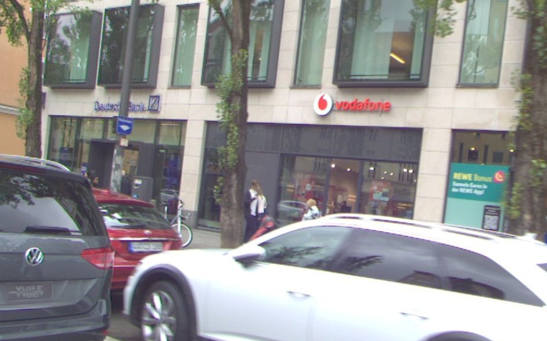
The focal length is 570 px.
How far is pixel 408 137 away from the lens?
17.2 meters

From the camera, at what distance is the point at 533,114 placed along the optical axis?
860 cm

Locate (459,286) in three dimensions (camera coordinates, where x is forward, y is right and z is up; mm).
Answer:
(3701, 1251, -750)

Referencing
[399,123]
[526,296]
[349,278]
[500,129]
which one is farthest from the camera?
[399,123]

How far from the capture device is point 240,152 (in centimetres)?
1244

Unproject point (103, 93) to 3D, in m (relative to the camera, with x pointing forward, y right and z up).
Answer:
(25.59, -7.13, 3.09)

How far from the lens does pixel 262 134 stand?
2044 cm

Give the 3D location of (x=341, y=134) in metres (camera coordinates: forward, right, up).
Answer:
(18.58, 2.21, 1.12)

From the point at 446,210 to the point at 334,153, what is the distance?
4212 mm

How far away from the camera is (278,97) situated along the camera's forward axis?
789 inches

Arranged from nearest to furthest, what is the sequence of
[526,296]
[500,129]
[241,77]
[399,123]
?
1. [526,296]
2. [241,77]
3. [500,129]
4. [399,123]

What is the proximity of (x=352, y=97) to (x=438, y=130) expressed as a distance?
312 centimetres

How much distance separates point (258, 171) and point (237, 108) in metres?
8.26

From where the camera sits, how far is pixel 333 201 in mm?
22264

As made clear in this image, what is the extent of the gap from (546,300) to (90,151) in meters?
23.5

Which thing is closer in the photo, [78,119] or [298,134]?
[298,134]

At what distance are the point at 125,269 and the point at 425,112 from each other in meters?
13.9

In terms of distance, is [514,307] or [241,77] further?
[241,77]

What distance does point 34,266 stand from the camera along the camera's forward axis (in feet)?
11.9

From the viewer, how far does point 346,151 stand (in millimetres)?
18431

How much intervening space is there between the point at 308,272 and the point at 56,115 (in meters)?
25.4

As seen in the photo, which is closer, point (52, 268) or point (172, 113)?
point (52, 268)

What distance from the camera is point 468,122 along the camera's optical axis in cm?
1595
